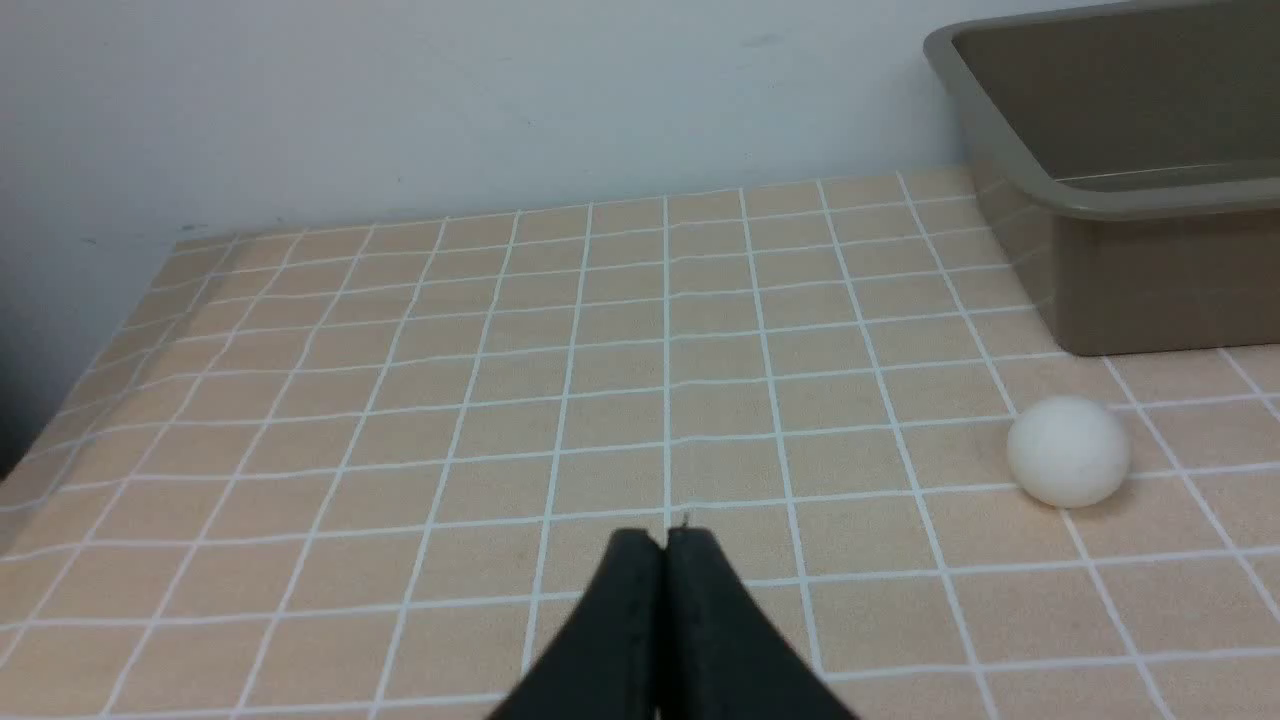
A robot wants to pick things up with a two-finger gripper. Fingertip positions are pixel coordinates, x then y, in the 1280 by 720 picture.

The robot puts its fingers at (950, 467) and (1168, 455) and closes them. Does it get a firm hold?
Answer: Yes

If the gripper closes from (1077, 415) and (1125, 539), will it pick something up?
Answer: No

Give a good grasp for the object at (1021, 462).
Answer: [[973, 450], [1158, 491]]

